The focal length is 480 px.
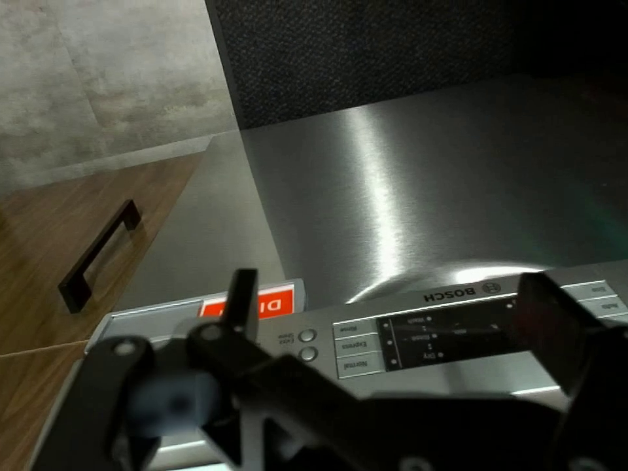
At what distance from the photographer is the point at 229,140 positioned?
0.899m

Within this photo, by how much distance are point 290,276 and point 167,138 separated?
703 millimetres

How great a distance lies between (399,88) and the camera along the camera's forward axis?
979 mm

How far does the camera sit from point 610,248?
37.4cm

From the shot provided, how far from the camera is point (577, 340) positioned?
13.0 cm

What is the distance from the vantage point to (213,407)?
0.380 ft

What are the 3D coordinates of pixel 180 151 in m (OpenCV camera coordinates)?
(-0.286, -0.181, 1.021)

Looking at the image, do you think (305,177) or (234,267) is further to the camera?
(305,177)

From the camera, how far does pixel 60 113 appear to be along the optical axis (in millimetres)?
979

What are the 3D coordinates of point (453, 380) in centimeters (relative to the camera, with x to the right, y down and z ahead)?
(8.0, 8.4, 28.0)

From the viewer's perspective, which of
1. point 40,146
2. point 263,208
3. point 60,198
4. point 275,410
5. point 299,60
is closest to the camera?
point 275,410

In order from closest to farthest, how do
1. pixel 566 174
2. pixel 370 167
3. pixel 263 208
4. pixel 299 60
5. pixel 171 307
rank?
pixel 171 307, pixel 566 174, pixel 263 208, pixel 370 167, pixel 299 60

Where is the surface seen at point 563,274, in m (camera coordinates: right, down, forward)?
(0.171, 0.027, 0.337)

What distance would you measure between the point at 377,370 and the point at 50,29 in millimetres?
952

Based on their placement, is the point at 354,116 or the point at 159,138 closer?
the point at 354,116

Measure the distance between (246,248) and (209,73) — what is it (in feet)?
1.956

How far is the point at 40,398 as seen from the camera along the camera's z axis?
0.371 meters

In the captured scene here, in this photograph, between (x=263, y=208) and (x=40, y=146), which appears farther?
(x=40, y=146)

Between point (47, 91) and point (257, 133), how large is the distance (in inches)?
17.66

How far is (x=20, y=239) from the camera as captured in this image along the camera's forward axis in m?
0.706

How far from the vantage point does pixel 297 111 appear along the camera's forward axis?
992 millimetres

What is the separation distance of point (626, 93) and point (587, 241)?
454 millimetres

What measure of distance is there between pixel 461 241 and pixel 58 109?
2.948 ft
